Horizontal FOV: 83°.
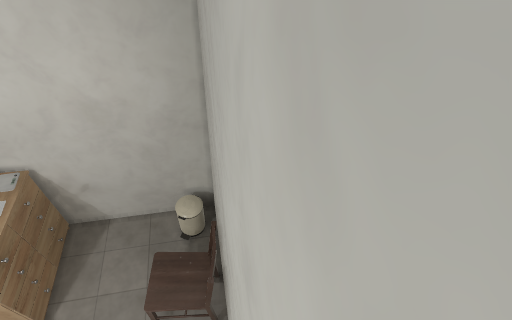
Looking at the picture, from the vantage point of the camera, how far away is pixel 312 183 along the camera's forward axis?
4.78 inches

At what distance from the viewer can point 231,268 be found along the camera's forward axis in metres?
0.899

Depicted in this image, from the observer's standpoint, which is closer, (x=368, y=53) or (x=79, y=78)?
(x=368, y=53)

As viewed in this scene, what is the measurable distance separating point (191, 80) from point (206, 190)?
1248 mm

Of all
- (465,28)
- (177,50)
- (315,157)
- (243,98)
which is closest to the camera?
(465,28)

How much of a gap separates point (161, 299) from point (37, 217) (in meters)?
1.210

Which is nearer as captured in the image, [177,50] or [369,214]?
[369,214]

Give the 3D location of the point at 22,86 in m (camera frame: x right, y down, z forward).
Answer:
(-1.419, -0.447, 1.762)

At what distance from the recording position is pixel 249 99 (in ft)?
0.829

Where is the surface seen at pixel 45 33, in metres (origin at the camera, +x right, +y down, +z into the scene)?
(-1.143, -0.687, 1.573)

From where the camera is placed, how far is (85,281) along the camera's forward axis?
8.197 feet

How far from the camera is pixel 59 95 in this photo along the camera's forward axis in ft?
6.067

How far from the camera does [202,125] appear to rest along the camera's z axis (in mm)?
2254

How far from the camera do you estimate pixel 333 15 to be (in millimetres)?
88

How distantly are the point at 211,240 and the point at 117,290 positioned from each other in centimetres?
109.3

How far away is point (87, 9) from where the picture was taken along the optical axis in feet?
5.011

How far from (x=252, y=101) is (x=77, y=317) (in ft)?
9.289

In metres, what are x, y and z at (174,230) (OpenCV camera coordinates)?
(-0.806, 0.698, 2.868)

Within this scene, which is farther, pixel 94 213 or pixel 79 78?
pixel 94 213

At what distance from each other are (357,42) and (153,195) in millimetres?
2901

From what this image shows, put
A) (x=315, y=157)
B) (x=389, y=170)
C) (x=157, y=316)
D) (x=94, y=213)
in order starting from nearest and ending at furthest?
(x=389, y=170)
(x=315, y=157)
(x=157, y=316)
(x=94, y=213)

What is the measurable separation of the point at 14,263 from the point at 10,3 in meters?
1.629

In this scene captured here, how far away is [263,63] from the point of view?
18.6cm
